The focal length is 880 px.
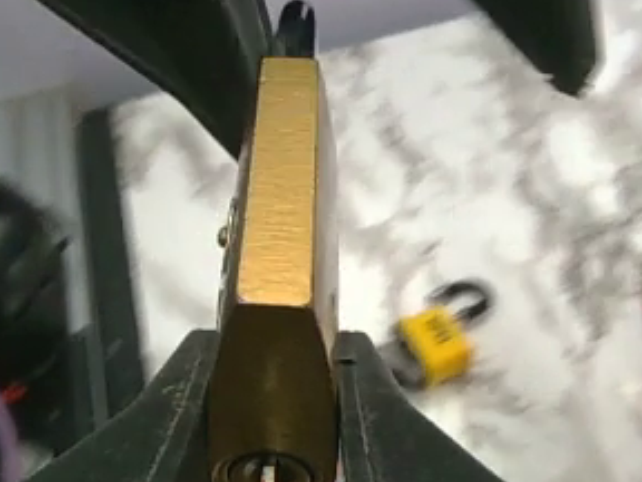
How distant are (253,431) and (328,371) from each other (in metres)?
0.01

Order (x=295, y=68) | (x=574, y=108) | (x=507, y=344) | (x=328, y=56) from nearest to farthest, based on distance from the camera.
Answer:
(x=295, y=68) < (x=507, y=344) < (x=574, y=108) < (x=328, y=56)

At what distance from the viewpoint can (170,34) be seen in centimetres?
16.3

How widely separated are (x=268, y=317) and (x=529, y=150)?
0.62 meters

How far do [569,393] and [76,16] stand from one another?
0.45 metres

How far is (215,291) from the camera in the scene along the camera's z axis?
63.7 cm

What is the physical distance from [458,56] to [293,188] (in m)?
0.69

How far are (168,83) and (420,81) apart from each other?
61.3cm

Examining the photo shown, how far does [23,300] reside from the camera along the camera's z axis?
0.54 meters

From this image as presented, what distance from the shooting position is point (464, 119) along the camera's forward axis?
72.2 centimetres

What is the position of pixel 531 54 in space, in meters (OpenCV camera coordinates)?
(0.048, -0.043, 0.201)

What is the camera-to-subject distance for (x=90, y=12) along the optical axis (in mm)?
179

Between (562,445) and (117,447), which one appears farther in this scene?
(562,445)

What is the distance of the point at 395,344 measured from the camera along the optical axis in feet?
1.87

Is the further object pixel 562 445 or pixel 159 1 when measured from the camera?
pixel 562 445

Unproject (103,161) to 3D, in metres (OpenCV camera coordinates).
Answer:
(-0.184, -0.067, 0.741)

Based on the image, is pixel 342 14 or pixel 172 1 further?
pixel 342 14

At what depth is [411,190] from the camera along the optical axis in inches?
26.73

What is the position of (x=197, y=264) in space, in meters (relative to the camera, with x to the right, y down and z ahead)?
(-0.093, 0.018, 0.656)

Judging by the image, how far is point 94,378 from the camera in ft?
1.97

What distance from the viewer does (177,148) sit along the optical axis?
29.16 inches

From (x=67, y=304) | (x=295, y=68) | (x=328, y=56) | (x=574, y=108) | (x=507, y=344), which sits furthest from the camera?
(x=328, y=56)

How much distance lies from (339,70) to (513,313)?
297 mm
